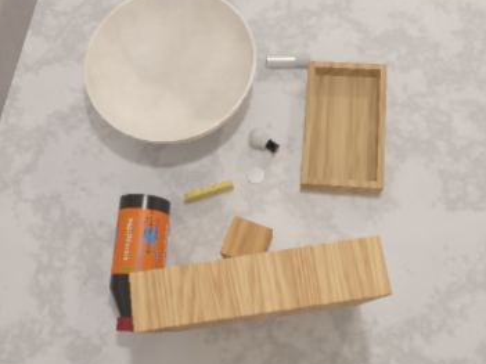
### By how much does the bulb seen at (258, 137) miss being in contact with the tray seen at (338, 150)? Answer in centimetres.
2.5

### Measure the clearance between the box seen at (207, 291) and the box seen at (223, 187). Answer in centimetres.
9.1

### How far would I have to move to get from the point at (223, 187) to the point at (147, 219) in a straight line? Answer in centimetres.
8.9

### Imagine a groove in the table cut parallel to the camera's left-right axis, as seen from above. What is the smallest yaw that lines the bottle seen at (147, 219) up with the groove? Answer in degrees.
87

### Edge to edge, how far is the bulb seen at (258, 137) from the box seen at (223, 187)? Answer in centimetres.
4.7

